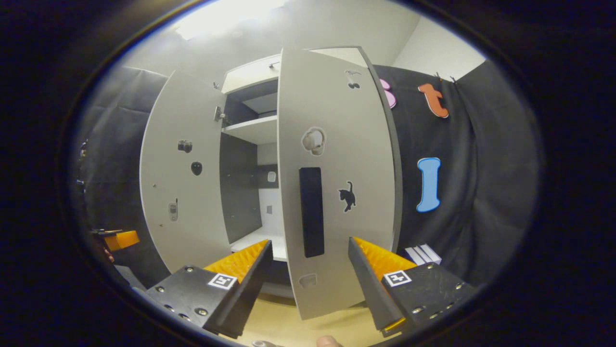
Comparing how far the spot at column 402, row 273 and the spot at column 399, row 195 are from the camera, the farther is the spot at column 399, row 195.
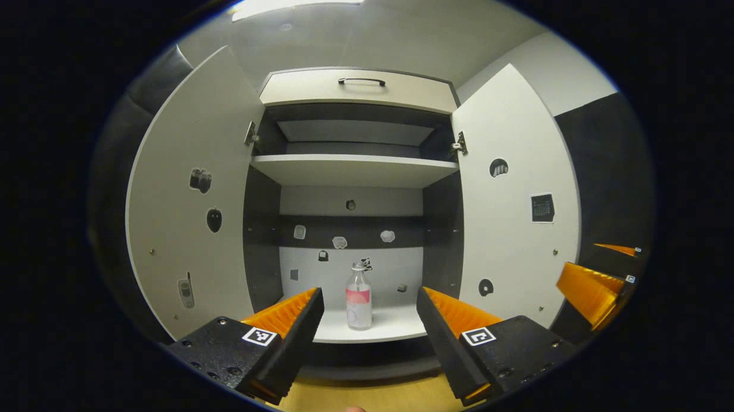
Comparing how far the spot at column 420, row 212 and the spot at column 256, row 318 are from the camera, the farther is the spot at column 420, row 212.
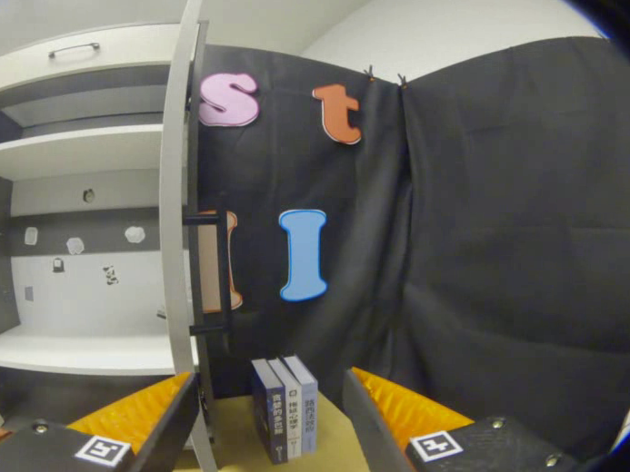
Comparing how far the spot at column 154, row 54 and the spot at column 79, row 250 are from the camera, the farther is the spot at column 79, row 250.
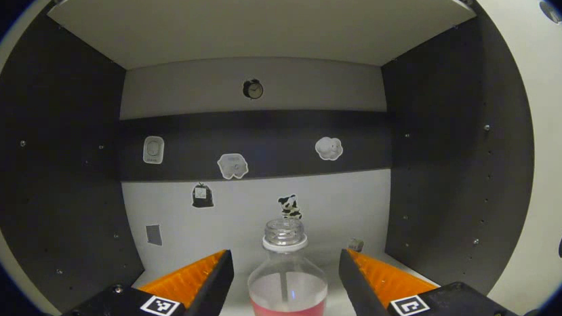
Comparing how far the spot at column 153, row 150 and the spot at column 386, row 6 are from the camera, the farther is the spot at column 153, row 150.
